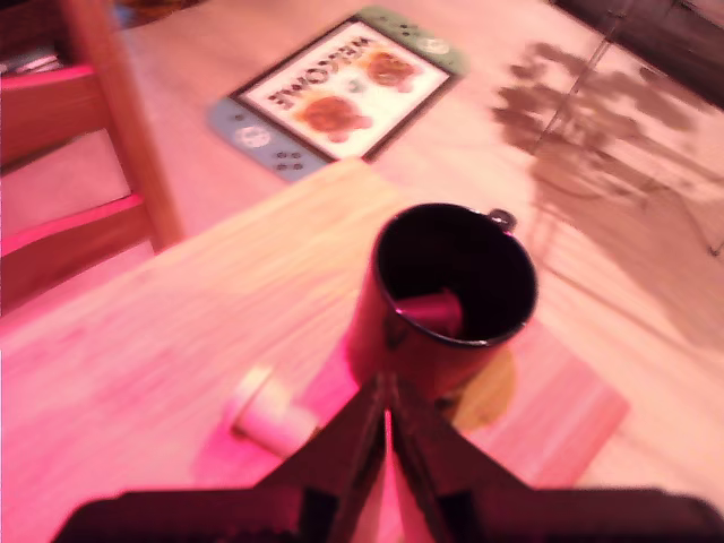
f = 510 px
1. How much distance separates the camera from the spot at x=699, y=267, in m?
1.483
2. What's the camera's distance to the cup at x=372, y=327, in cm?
25.5
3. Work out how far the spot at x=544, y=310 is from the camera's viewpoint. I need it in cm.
129.2
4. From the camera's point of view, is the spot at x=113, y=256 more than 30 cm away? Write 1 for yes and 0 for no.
1
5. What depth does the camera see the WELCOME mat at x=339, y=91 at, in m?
1.590
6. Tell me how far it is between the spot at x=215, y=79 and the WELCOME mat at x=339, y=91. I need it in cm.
37.1
